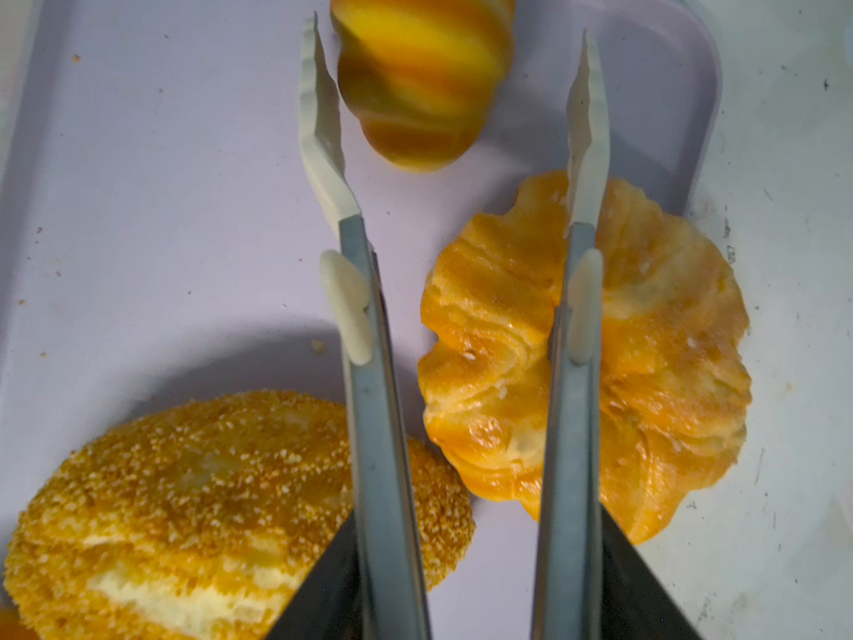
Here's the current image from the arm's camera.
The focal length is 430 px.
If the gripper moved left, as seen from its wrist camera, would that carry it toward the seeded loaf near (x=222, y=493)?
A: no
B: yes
B
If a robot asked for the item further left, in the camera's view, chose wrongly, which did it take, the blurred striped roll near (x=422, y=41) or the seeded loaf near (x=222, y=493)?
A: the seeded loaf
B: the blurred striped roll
B
